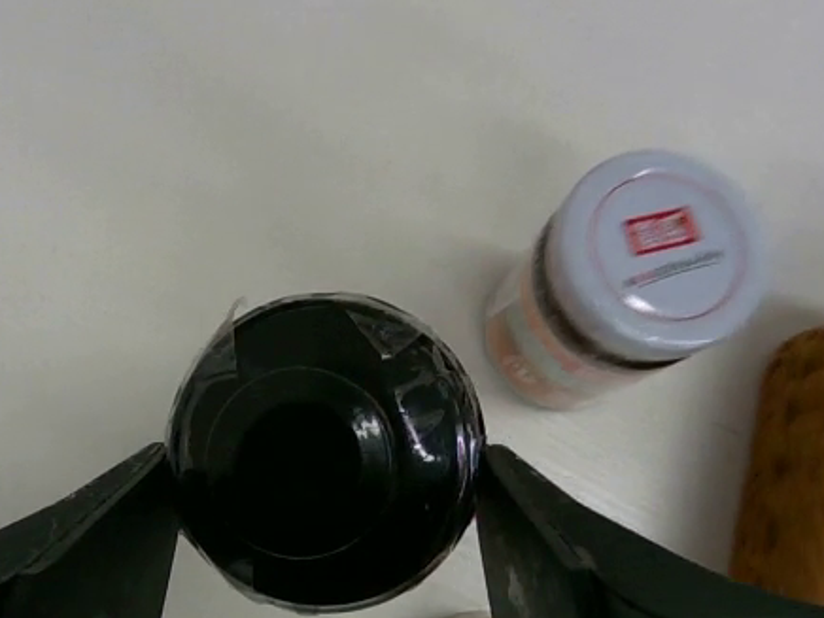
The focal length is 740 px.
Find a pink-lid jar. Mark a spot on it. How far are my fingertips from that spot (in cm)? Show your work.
Where the fingertips would meet: pixel (327, 463), depth: about 14.9 cm
Pink-lid jar: pixel (643, 274), depth: about 20.7 cm
Ahead = object depth - fingertip depth = 20.7 - 14.9 = 5.8 cm
Right of the fingertips: about 8.7 cm
Down from the fingertips: about -4.7 cm
Total distance = sqrt(ahead^2 + right^2 + down^2) = sqrt(5.8^2 + 8.7^2 + (-4.7)^2) = 11.5 cm
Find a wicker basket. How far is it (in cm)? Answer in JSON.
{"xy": [811, 539], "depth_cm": 23.8}
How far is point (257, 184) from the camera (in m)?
0.308
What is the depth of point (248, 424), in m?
0.132
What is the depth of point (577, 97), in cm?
32.7
